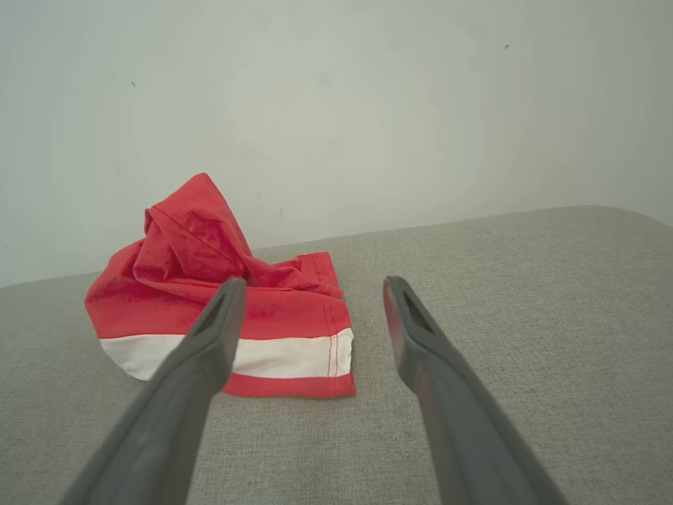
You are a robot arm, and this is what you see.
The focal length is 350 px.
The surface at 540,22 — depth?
51.1 cm
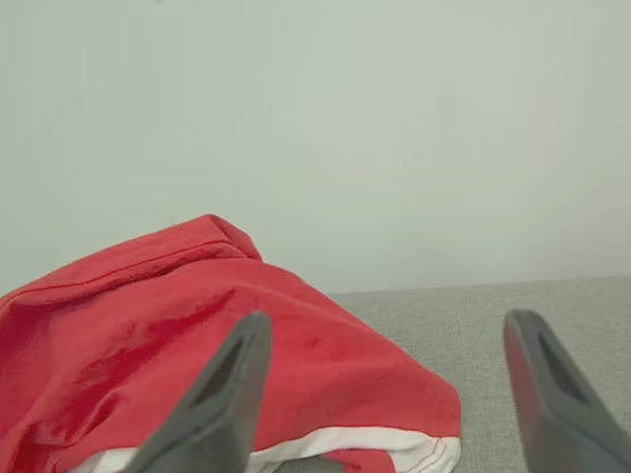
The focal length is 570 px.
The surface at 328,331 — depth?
31.5 cm
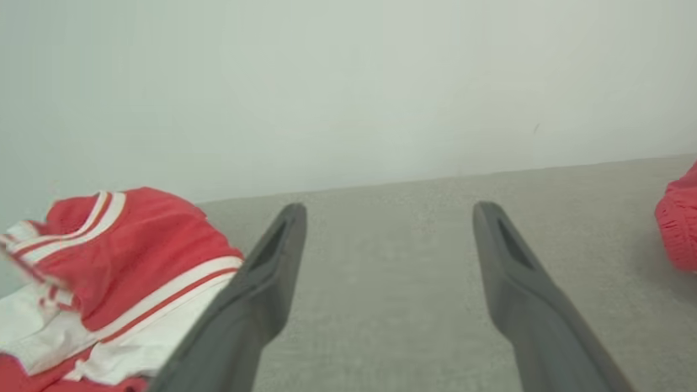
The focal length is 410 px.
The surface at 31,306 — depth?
28.6 cm
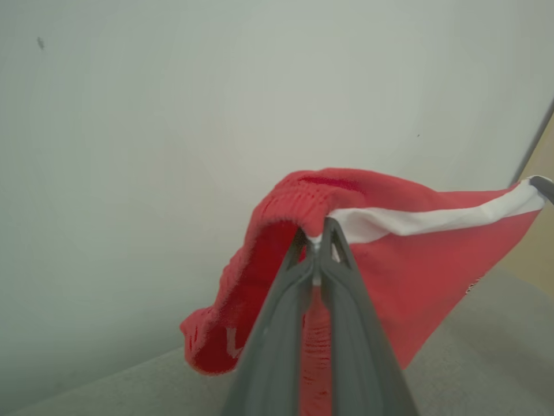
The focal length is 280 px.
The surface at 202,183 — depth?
35.9 cm
